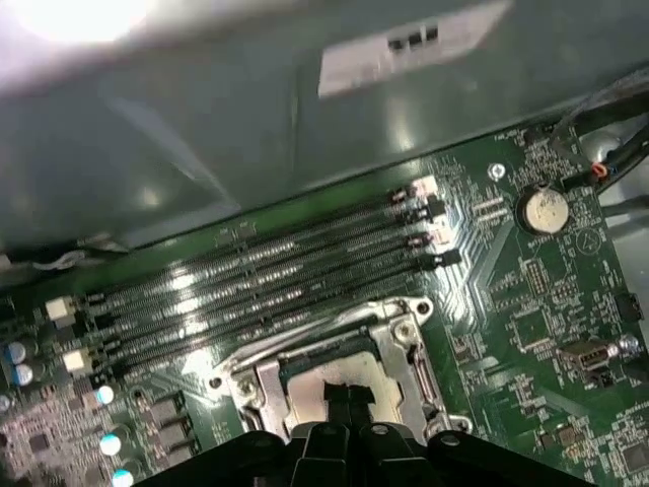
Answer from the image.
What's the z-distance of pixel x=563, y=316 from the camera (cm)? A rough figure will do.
about 19 centimeters
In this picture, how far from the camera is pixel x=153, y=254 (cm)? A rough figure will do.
about 17 centimeters
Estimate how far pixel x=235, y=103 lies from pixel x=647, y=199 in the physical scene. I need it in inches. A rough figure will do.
about 9 inches
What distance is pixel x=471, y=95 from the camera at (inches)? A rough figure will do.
about 4 inches
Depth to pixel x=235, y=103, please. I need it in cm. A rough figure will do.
about 7 centimeters
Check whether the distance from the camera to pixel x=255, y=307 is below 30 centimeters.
yes
